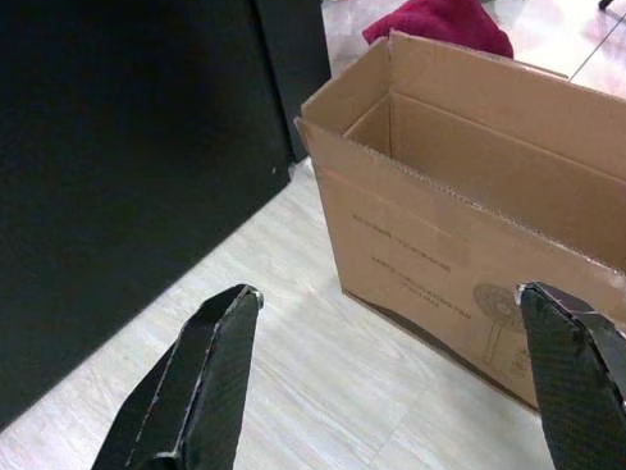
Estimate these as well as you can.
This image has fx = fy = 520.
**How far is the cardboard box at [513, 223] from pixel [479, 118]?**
My estimate is 238 mm.

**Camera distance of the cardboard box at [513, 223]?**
Depth: 450 mm.

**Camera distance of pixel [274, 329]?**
852 mm, roughly.

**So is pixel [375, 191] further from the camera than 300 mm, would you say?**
Yes.

